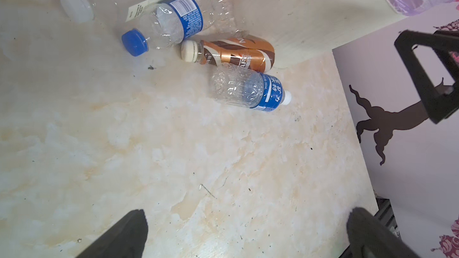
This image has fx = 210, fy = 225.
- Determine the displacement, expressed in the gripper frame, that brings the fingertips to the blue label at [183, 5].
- Left 8.6 centimetres, up 6.4 centimetres and forward 27.6 centimetres.
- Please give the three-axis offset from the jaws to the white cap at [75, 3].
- Left 18.8 centimetres, up 7.1 centimetres and forward 19.9 centimetres.
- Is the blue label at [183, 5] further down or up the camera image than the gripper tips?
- Up.
